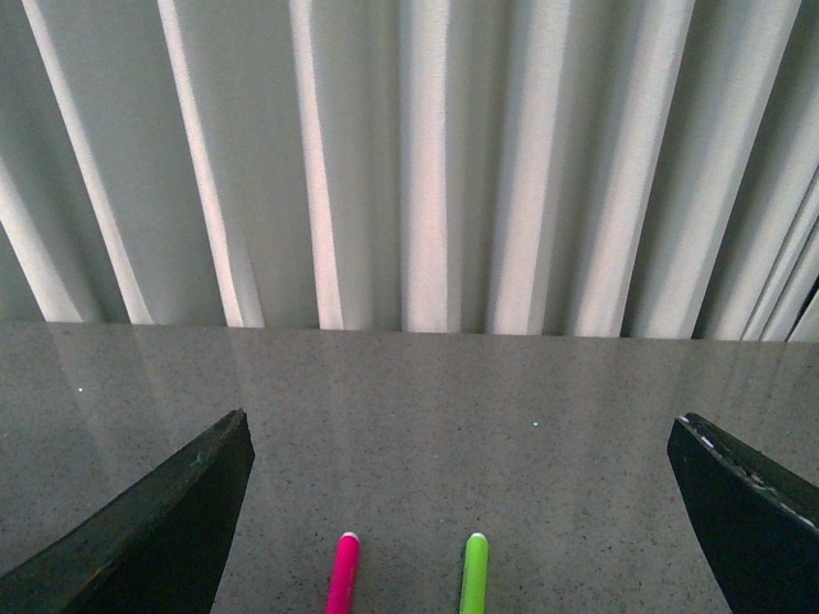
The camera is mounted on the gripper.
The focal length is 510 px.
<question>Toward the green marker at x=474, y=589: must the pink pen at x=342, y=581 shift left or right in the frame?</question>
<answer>Right</answer>
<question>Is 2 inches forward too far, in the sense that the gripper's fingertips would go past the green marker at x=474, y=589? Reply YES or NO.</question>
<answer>NO</answer>
